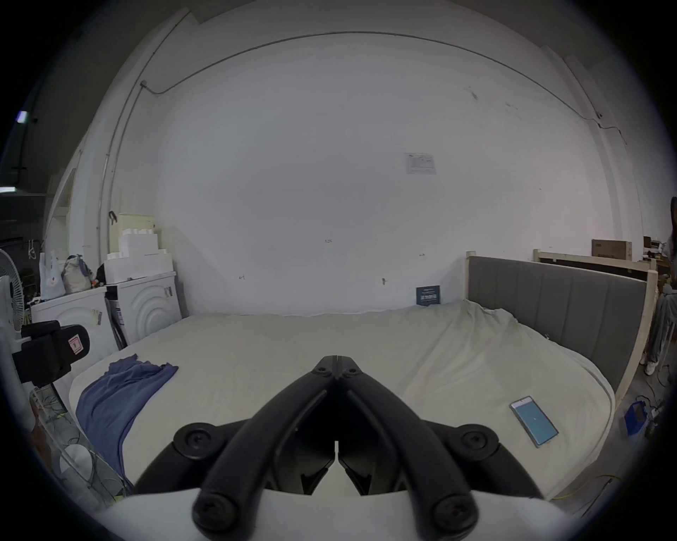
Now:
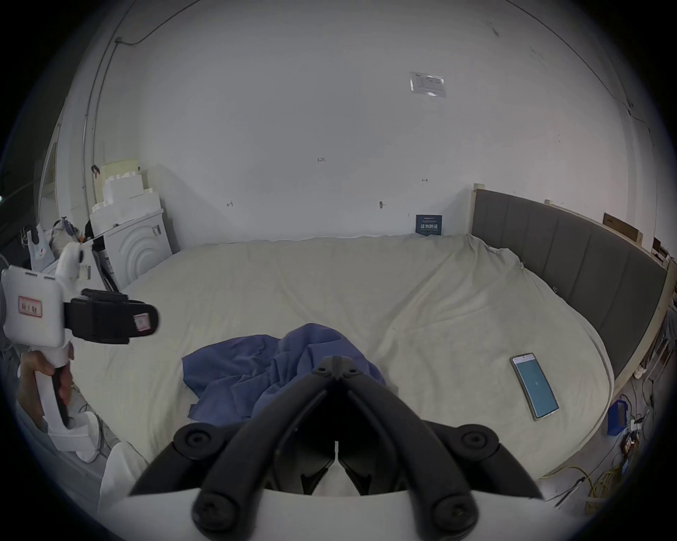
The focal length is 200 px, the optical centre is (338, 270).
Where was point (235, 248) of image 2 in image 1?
[247, 321]
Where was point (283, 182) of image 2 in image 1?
[293, 261]
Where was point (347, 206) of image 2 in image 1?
[353, 284]
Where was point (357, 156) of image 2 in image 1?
[360, 237]
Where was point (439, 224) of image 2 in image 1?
[438, 294]
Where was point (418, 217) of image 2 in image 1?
[418, 289]
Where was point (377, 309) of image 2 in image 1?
[390, 380]
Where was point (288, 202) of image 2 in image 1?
[297, 280]
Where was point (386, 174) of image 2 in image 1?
[387, 253]
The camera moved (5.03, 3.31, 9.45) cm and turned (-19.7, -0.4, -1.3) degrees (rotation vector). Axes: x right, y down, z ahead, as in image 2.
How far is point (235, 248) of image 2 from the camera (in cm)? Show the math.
Same point in image 1: (247, 321)
Lens distortion: too large to triangulate
Estimated depth ≈ 106.3 cm
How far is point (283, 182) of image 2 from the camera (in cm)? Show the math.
Same point in image 1: (293, 261)
Lens distortion: too large to triangulate
Estimated depth ≈ 111.7 cm
